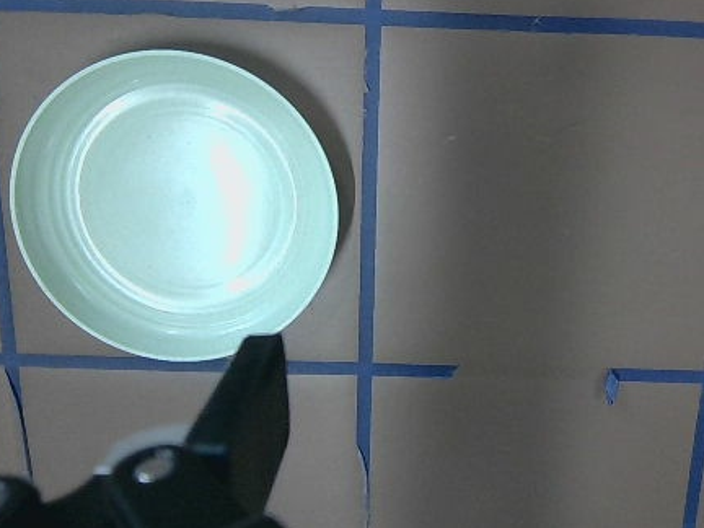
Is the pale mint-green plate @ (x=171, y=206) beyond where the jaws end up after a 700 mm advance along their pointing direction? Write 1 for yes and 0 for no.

0

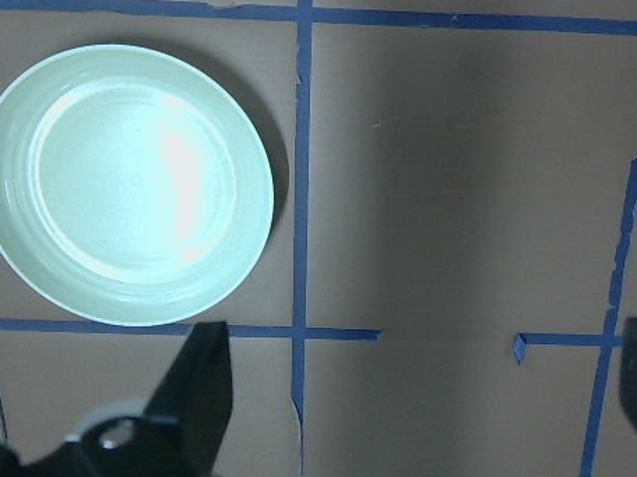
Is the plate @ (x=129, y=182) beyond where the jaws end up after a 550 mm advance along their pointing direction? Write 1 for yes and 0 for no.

0

